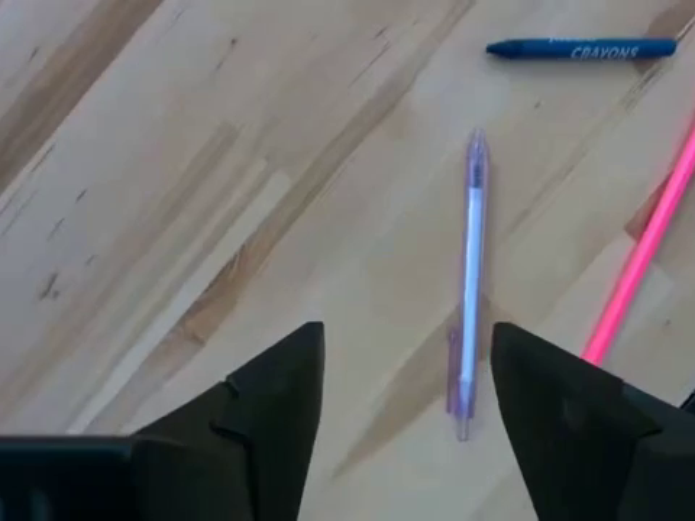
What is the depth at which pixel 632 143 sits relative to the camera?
0.713 feet

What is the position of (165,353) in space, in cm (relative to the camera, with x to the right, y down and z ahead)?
(-8.2, 4.2, 21.6)

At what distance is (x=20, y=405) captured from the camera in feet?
0.703

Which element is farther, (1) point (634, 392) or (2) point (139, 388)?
(2) point (139, 388)

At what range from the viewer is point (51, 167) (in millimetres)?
202

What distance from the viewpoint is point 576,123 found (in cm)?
21.4

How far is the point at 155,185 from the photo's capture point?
0.674ft

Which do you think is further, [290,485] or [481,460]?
[481,460]

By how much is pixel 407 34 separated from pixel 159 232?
138mm

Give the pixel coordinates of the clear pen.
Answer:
(469, 282)

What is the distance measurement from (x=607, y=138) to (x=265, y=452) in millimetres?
221

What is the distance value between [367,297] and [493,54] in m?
0.124

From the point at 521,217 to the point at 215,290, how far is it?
14.6cm

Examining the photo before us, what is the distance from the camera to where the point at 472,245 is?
0.218 metres

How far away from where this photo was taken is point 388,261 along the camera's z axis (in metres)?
0.217

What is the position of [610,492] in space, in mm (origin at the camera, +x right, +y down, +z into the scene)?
(36, 32, 62)

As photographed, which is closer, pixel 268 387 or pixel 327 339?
pixel 268 387

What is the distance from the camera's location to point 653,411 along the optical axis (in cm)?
6.4
